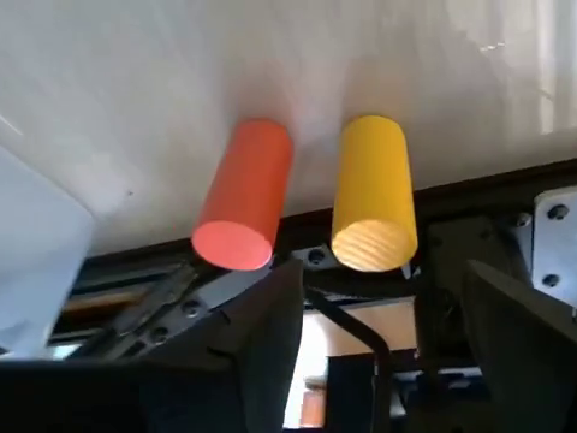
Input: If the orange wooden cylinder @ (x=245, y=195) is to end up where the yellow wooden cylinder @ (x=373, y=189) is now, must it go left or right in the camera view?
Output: right
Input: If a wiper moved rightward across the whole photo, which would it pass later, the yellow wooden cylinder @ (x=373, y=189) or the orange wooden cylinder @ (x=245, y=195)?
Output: the yellow wooden cylinder
